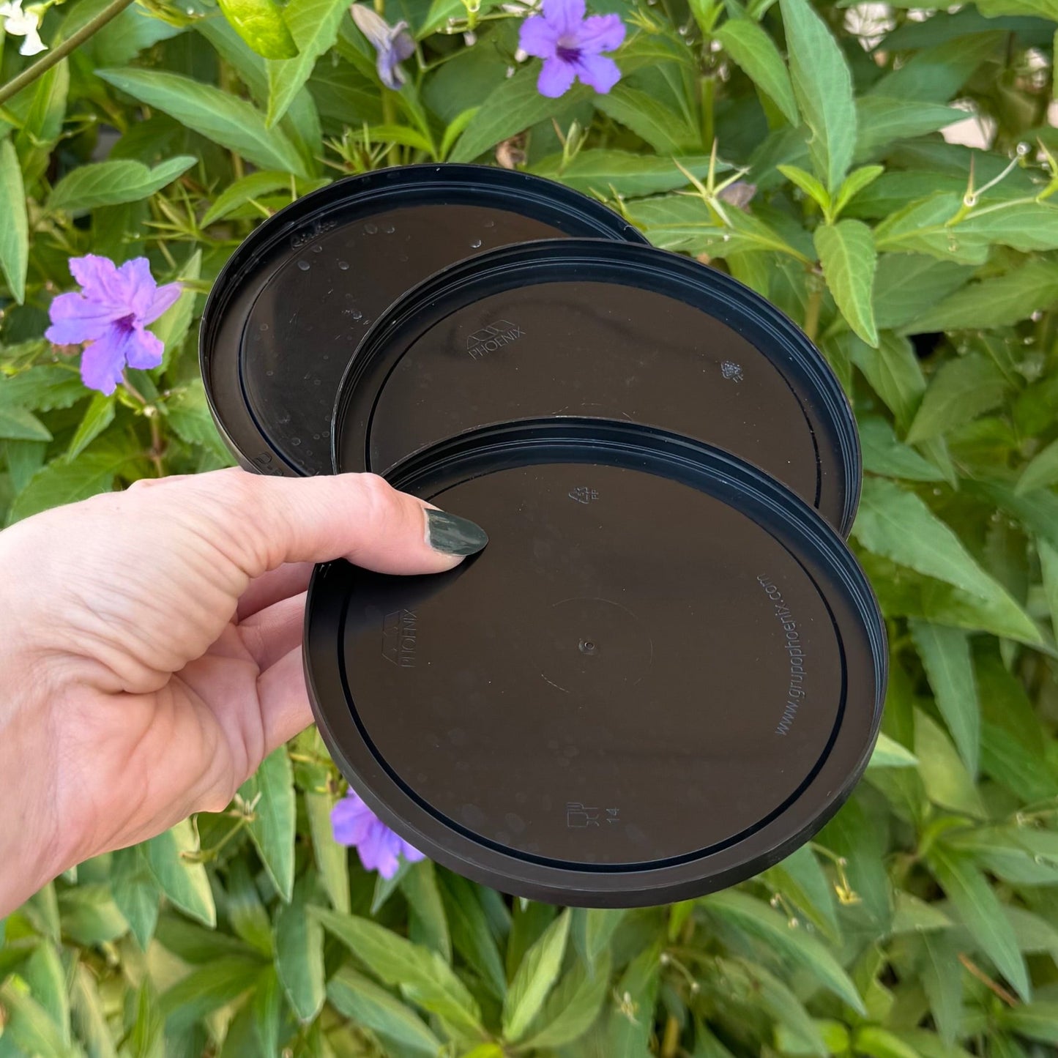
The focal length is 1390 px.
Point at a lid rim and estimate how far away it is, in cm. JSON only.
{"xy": [625, 875], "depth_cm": 27.6}
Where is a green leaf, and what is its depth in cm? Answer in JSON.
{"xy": [211, 114], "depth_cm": 39.5}
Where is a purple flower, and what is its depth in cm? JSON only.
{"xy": [111, 318], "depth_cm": 37.2}
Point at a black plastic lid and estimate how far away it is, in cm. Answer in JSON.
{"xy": [605, 668], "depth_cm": 30.1}
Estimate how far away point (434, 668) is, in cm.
29.7
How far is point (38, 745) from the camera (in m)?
0.305
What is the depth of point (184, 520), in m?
0.300
